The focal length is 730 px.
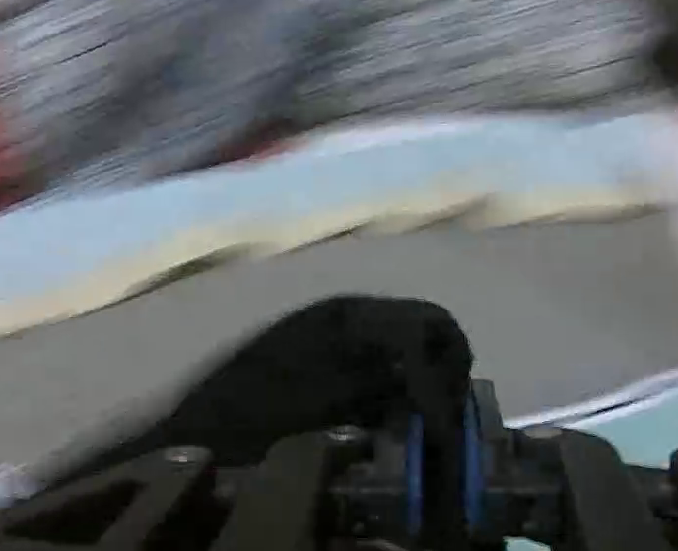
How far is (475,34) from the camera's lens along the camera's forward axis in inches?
20.48

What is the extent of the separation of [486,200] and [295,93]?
0.187 meters

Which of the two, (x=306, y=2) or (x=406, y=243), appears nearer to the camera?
(x=406, y=243)

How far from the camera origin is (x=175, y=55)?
0.520 m

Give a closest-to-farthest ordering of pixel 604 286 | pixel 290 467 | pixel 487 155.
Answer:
pixel 290 467
pixel 604 286
pixel 487 155

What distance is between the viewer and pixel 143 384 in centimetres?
34.6

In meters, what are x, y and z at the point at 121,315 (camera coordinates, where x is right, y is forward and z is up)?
(-0.118, 0.388, -0.023)

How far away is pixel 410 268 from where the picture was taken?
0.396 meters

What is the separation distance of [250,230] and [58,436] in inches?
6.76

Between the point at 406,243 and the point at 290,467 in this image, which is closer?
the point at 290,467

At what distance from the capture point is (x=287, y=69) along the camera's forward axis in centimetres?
53.7

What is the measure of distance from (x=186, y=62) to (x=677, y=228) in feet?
1.181

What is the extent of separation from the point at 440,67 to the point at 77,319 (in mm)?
315

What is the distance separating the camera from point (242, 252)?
422 mm

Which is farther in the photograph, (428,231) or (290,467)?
(428,231)

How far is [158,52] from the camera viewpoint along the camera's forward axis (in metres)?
0.516

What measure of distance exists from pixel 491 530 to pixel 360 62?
1.603 ft

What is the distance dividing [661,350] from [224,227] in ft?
0.845

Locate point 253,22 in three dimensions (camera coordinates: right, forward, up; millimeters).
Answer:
(-67, 528, 188)

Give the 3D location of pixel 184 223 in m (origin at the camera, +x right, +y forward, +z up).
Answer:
(-0.095, 0.446, 0.031)

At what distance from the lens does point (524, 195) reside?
0.434m

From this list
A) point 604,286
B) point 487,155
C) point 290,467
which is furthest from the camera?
point 487,155

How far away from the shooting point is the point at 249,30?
0.528 m
